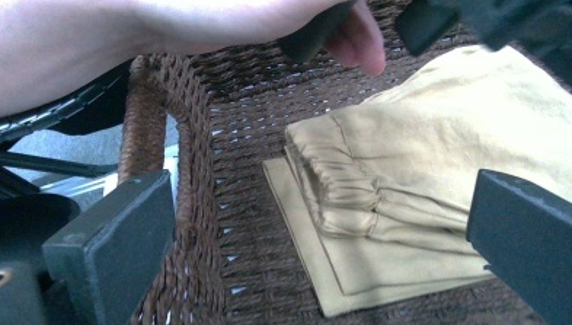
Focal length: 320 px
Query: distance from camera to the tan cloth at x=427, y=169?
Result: about 226 mm
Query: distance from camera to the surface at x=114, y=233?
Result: about 63 mm
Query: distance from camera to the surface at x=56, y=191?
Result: about 1179 mm
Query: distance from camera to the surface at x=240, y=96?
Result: about 322 mm
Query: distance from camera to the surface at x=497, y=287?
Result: about 188 mm
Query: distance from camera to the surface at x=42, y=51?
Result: about 152 mm
